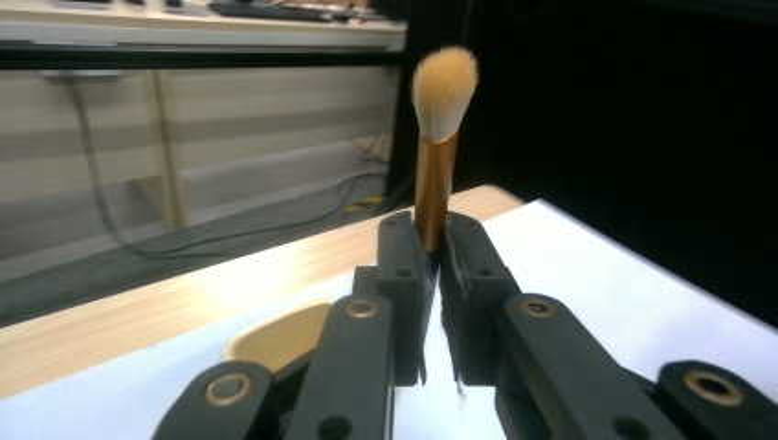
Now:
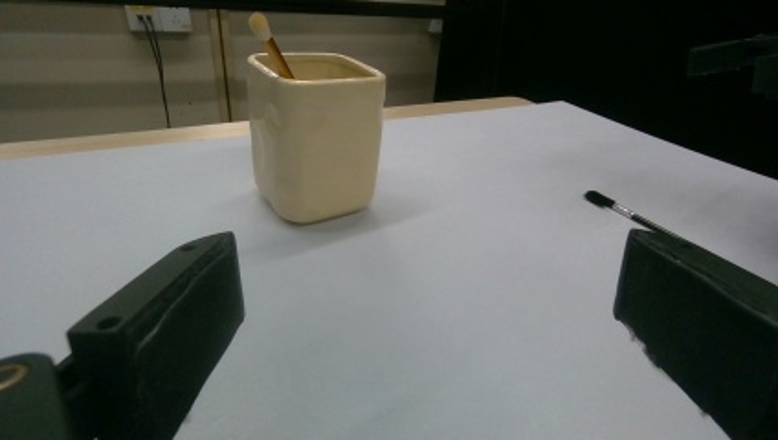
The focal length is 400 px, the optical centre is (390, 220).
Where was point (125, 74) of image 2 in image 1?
[38, 123]
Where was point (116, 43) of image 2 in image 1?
[25, 89]
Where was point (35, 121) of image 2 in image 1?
out of view
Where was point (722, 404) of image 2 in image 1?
on the gripper
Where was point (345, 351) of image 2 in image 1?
out of view
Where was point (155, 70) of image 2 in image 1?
[76, 117]
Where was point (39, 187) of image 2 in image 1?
out of view
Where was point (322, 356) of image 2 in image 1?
out of view
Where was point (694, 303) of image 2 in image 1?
on the gripper
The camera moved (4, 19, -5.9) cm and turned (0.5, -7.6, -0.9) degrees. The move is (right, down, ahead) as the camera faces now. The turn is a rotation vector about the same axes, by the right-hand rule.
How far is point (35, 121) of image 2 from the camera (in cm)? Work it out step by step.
Match in image 1: out of view, so can't triangulate
Estimated depth ≈ 113.2 cm
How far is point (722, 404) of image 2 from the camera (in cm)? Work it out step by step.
Match in image 1: it moves with the camera, so can't triangulate
Estimated depth ≈ 6.2 cm
